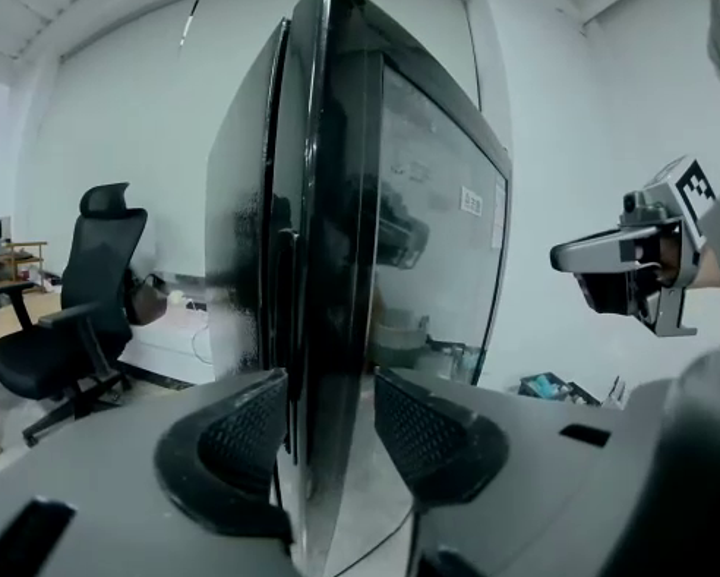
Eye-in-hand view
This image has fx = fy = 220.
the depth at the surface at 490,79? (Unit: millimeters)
Looks like 778 millimeters.
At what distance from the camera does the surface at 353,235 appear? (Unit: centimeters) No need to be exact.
That's 9 centimeters.
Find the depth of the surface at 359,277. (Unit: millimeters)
I'd estimate 97 millimeters.
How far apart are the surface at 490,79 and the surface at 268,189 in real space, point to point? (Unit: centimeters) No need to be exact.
Somewhere around 143 centimeters.
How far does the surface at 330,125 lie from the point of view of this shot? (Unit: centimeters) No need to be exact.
I'd estimate 7 centimeters.
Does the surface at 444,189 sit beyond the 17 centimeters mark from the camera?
nope
